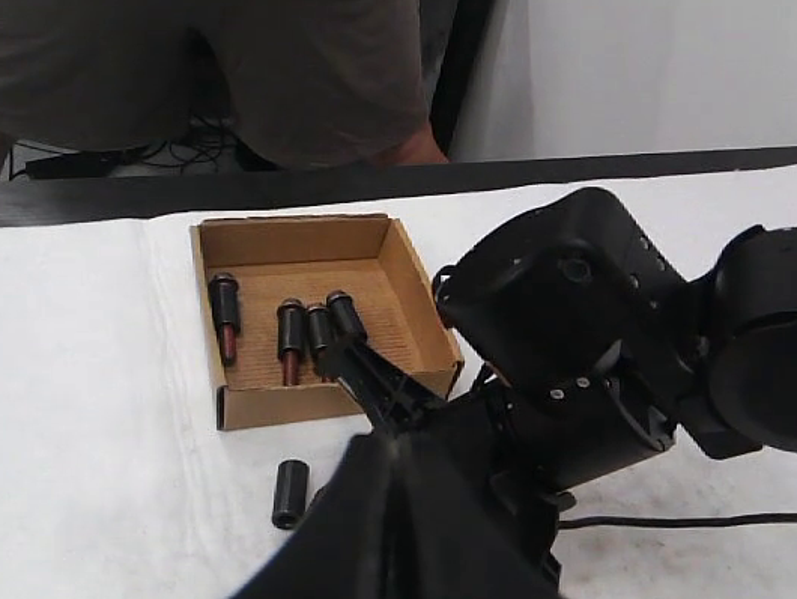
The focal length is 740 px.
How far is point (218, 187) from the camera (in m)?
0.62
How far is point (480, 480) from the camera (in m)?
0.32
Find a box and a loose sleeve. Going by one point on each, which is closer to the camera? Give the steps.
Box: pixel (315, 401), depth ≈ 44.3 cm
Loose sleeve: pixel (290, 491), depth ≈ 40.1 cm
Compare the depths: 40.1 < 44.3
Answer: loose sleeve
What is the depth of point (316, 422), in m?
0.46
